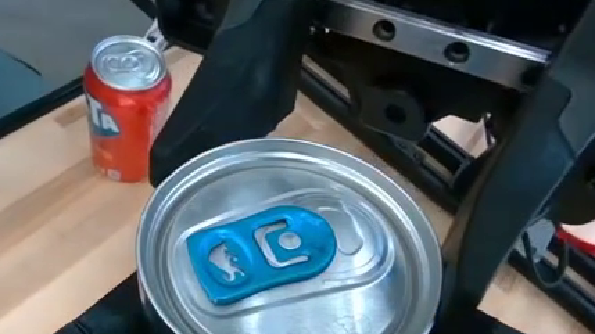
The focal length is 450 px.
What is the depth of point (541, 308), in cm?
45.5
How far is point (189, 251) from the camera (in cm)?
8.1
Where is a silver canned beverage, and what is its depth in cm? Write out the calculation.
Position in the image: (289, 255)
Endpoints: (144, 302), (437, 302)
Size in pixels = 437 − 144 = 293 px
Real size ≈ 5.0 cm
Depth = focal length × real size ÷ size in pixels = 450 × 5.0 ÷ 293 = 7.7 cm
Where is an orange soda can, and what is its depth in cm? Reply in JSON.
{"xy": [125, 72], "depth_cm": 32.7}
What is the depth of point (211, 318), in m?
0.075
